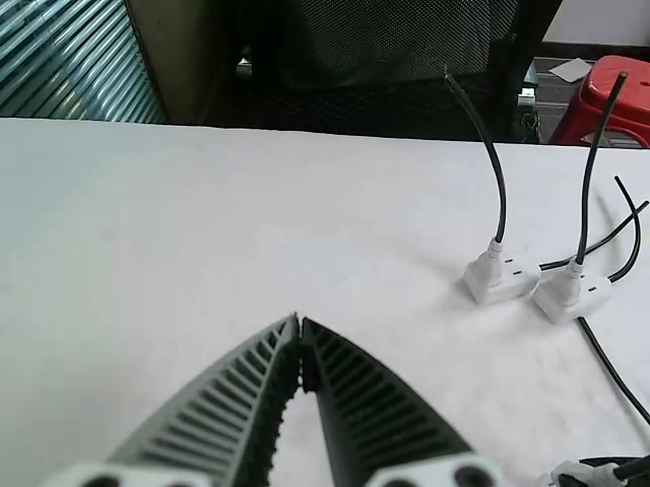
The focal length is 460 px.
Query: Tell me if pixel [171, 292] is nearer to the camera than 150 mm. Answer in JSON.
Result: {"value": false}
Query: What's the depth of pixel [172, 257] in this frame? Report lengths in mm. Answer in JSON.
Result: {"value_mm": 330}
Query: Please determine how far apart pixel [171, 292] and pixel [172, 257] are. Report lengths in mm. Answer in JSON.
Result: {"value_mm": 30}
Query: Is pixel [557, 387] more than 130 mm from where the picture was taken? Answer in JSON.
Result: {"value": true}
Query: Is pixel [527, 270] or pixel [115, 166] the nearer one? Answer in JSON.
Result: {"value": "pixel [527, 270]"}
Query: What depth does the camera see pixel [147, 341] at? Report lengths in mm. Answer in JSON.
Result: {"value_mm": 290}
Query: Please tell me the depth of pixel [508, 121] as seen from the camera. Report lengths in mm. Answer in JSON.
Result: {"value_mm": 642}
